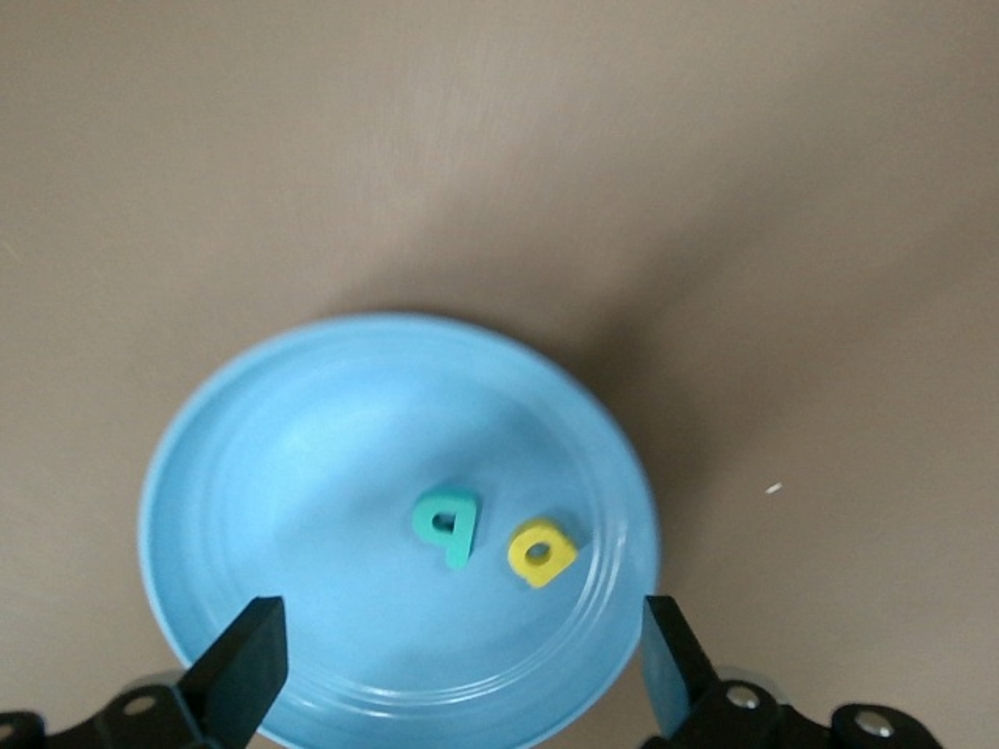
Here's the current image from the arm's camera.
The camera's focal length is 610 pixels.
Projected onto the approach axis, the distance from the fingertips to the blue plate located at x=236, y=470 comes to 0.076m.
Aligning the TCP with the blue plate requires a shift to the left.
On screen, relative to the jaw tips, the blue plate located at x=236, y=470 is higher.
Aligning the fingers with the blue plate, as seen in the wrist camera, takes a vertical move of 0.020m up.
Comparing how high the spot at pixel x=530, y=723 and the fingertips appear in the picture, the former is lower.
